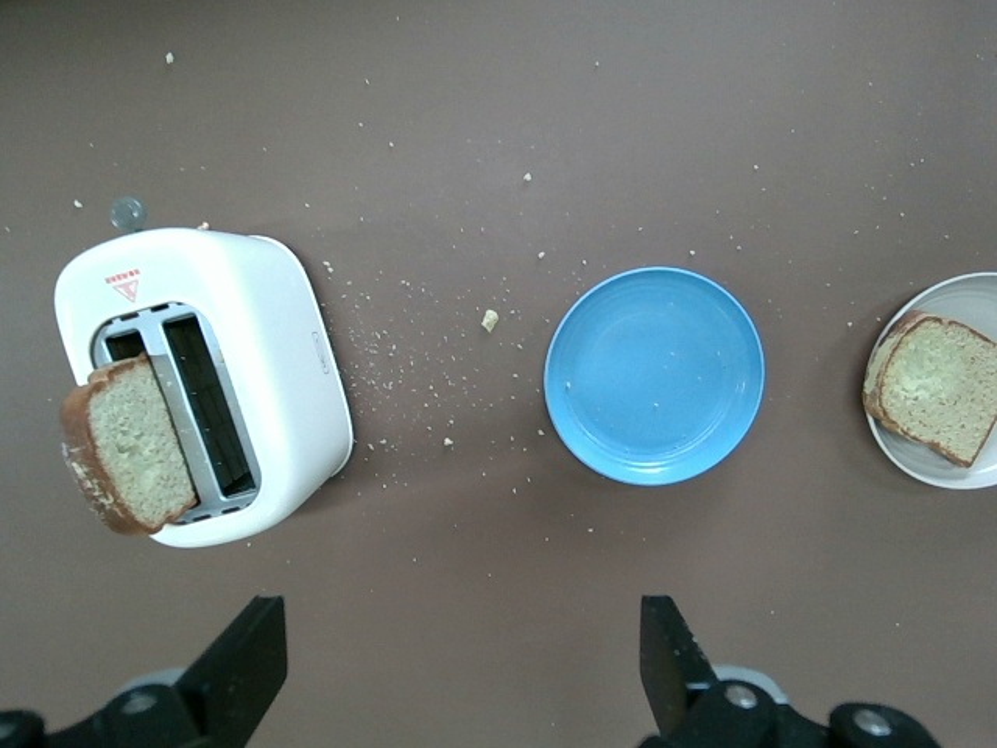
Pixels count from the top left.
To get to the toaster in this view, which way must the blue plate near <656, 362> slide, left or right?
Left.
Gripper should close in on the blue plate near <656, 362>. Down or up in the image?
Up.
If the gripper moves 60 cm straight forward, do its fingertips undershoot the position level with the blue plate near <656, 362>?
Nope.
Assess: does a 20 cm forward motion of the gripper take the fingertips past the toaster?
Nope.
